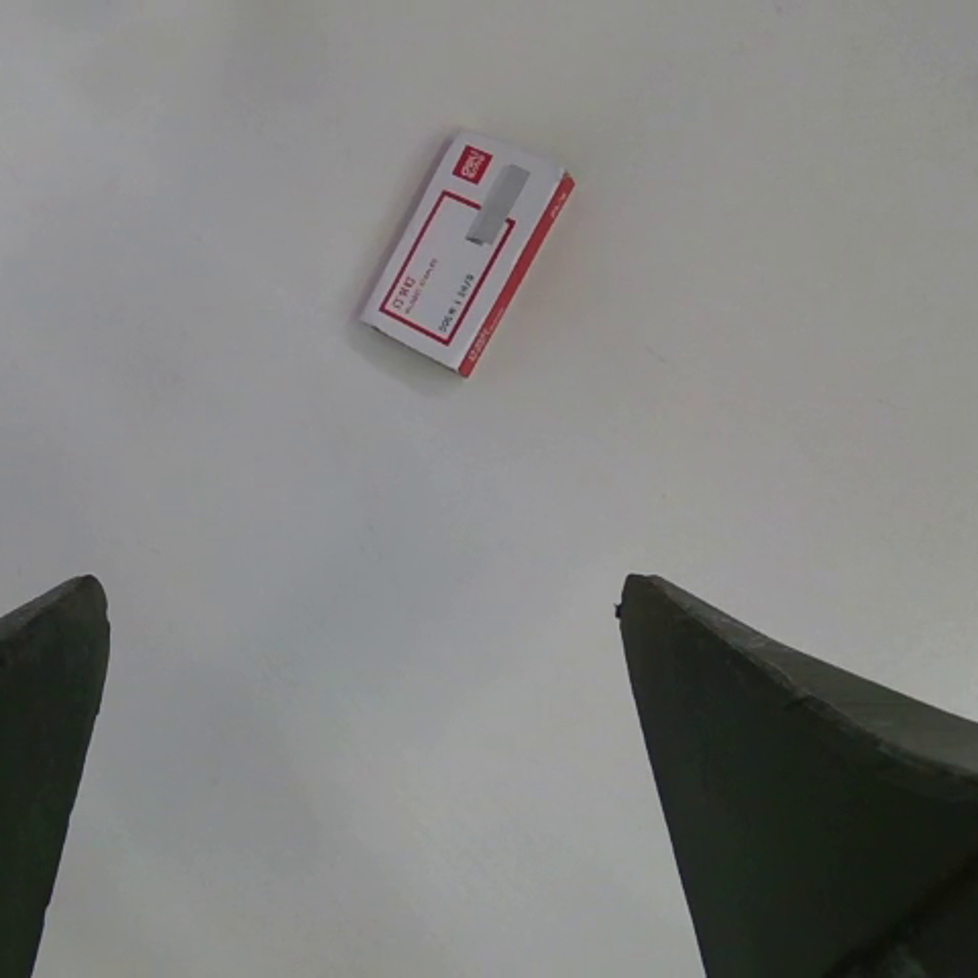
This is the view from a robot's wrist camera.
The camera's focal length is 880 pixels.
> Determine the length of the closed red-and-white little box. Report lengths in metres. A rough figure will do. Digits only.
0.07
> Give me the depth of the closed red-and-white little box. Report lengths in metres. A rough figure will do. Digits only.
0.28
